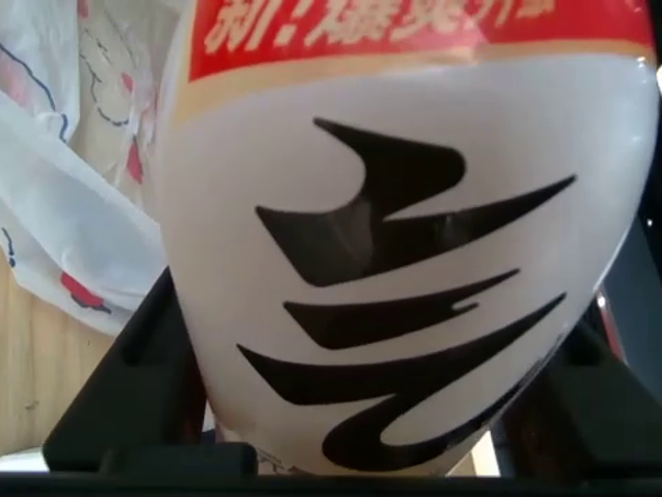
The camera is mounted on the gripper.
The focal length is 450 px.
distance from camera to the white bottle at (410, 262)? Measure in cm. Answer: 5.7 cm
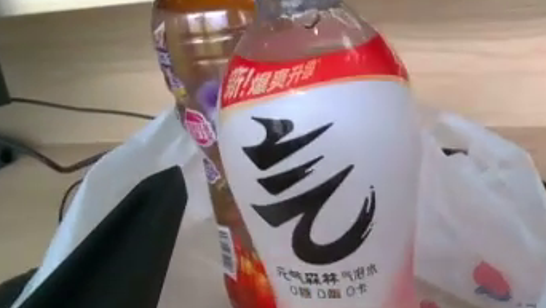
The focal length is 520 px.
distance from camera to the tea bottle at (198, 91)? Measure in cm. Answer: 23.5 cm
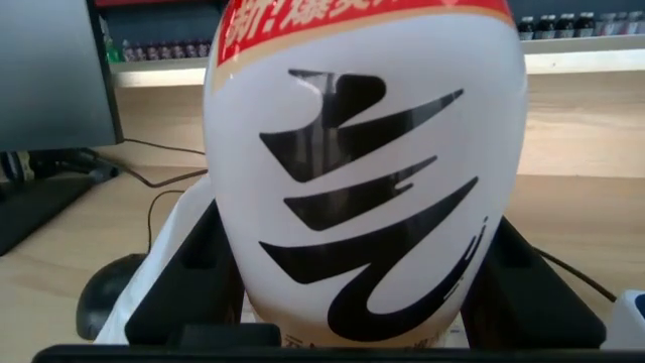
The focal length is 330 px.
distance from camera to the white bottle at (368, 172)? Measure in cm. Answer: 5.7 cm
